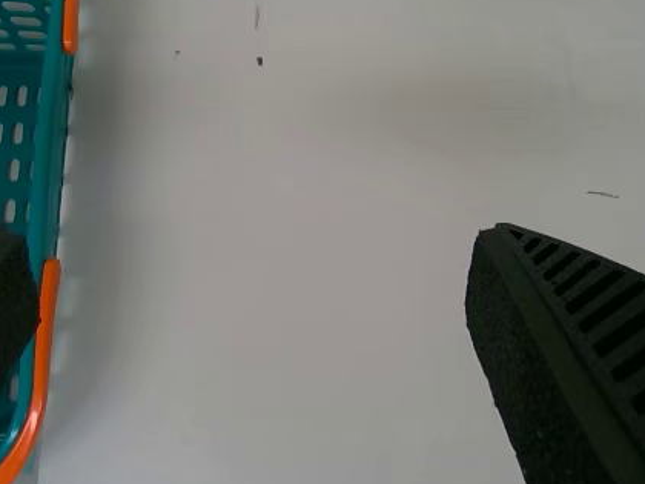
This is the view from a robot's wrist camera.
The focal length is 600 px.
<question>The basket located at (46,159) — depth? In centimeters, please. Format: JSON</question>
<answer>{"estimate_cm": 31.9}</answer>
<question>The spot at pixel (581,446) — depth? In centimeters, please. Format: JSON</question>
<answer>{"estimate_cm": 7.4}</answer>
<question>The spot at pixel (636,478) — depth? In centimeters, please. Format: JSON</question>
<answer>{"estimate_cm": 6.7}</answer>
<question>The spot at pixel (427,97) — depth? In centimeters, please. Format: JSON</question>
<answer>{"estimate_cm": 42.1}</answer>
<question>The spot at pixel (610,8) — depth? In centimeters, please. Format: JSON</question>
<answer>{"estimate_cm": 45.6}</answer>
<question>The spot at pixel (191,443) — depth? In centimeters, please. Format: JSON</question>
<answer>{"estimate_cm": 35.7}</answer>
